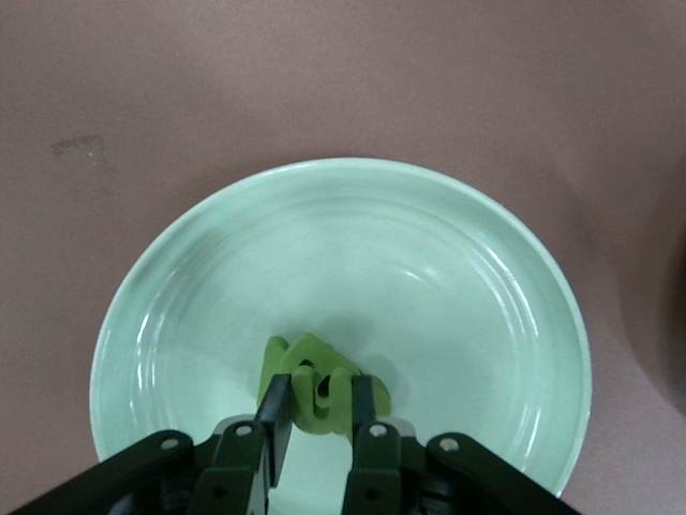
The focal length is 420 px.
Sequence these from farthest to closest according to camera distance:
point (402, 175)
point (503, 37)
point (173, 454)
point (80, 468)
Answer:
point (80, 468) > point (503, 37) > point (402, 175) > point (173, 454)

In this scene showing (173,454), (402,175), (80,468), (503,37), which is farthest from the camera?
(80,468)

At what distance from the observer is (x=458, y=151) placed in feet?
0.565

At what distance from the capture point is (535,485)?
0.096 meters

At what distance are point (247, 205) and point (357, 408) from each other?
81 mm

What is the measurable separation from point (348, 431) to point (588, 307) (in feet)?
0.405

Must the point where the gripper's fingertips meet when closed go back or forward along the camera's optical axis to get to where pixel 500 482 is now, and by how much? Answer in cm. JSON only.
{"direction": "back", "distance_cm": 6.8}

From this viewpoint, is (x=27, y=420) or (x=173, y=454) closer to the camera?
(x=173, y=454)

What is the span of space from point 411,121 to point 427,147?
12mm

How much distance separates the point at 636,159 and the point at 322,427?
0.172m

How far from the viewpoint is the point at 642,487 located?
20.8 centimetres

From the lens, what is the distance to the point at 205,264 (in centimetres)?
16.5

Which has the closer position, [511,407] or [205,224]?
[205,224]

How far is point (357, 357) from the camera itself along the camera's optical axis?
0.181 metres

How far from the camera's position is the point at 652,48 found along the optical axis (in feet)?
0.557

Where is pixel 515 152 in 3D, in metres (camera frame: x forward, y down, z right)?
(0.174, -0.046, 0.071)

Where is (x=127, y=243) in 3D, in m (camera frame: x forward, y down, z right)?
(0.170, -0.008, -0.090)

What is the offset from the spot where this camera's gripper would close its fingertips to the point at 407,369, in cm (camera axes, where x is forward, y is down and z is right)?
(2.0, -1.5, 3.8)

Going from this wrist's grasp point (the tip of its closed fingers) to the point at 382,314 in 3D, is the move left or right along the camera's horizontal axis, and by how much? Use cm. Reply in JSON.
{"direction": "right", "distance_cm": 2.6}

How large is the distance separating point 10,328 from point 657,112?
0.945ft

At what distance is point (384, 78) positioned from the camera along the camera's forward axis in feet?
0.542

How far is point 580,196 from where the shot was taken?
0.179 m

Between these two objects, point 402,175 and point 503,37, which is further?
point 503,37

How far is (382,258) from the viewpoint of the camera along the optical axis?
0.173m

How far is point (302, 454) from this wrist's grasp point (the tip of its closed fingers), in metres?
0.038

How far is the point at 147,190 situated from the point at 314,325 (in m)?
0.088

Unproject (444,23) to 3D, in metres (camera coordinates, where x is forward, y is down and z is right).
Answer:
(0.163, -0.094, 0.039)
